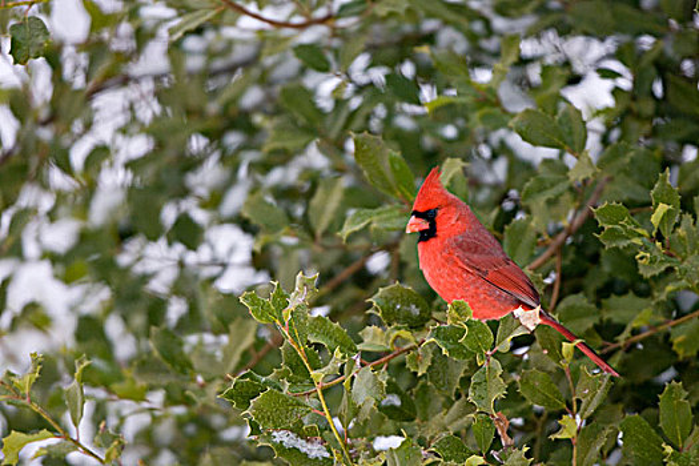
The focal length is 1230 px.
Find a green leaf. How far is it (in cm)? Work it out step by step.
Position in the image: (76, 393)
Endpoints: (73, 425), (81, 356)
Apparent span = sqrt((81 - 73)**2 + (425 - 356)**2) = 69 px
True span ~ 5.5 cm
Depth = focal length * true span / apparent span = 1230 * 5.5 / 69 = 98.0 cm
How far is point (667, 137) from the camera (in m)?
1.22
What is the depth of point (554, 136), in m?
1.02
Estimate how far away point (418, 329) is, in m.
0.90
